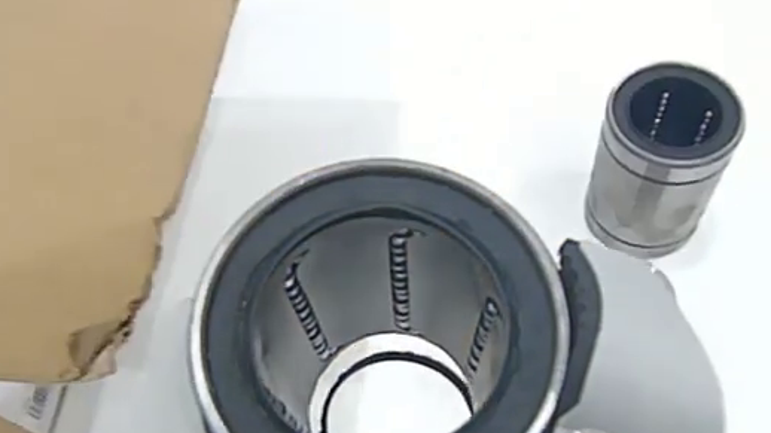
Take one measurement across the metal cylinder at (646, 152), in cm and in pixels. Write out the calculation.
Actual size ≈ 4.8 cm
Edge pixels: (602, 130), (715, 187)
Size in pixels = √((715 − 602)² + (187 − 130)²) = 127 px
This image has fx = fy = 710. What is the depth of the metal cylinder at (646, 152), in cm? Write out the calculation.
Distance from the camera = focal length × actual size / size in pixels = 710 × 4.8 / 127 = 26.8 cm
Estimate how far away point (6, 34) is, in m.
0.19
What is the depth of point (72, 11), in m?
0.20
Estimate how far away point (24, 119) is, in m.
0.18
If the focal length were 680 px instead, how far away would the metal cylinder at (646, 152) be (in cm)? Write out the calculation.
Distance from the camera = focal length × actual size / size in pixels = 680 × 4.8 / 127 = 25.7 cm
